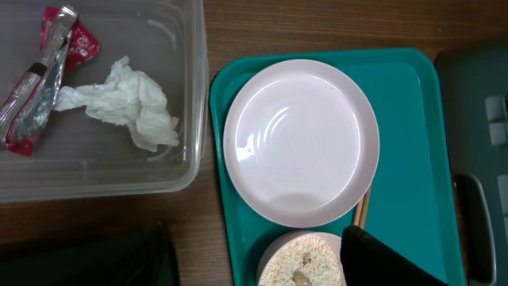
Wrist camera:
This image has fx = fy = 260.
- How far forward of the tool tip is the white plate at pixel (302,133), along the tool axis?
a. 0.315 meters
b. 0.206 meters
- b
- Determine whether the gripper is lined up with the white tissue at pixel (125,102) to a tolerance of 0.048 meters.
a. No
b. Yes
- a
- How much more forward travel do the fingers need to be level with the white tissue at pixel (125,102)?
a. 0.148 meters
b. 0.245 meters
c. 0.090 meters
d. 0.405 meters
- a
- teleop check: sideways distance from claw to the white plate at pixel (302,133)?
a. right 0.056 meters
b. left 0.056 meters
- a
- Based on this wrist cam shot, is the teal tray at pixel (411,219) left of where the TCP is now?
a. Yes
b. No
- b
